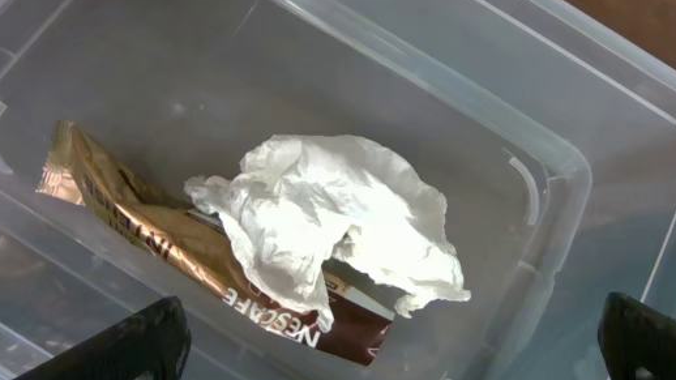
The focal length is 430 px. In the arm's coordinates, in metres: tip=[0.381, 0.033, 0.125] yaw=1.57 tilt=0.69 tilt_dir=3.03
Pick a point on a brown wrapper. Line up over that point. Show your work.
Brown wrapper: at (88, 179)
Going straight down, the gripper lands at: (374, 290)
Gap right in the picture ≈ -0.129 m
Gap up in the picture ≈ 0.047 m
Picture right, in the arm's axes = (cos(yaw), sin(yaw)) = (cos(1.57), sin(1.57)) = (0.001, 1.000)
Picture up, in the arm's axes = (-sin(yaw), cos(yaw)) = (-1.000, 0.001)
Move = gap right · picture right + gap up · picture up = -0.129 · (0.001, 1.000) + 0.047 · (-1.000, 0.001) = (-0.047, -0.129) m
New position = tip + move = (0.381, 0.033) + (-0.047, -0.129) = (0.334, -0.096) m
Distance to move = √((-0.047)² + (-0.129)²) = 0.137 m
Lined up before the move (within 0.02 m)? 0.137 ≥ 0.02, so no
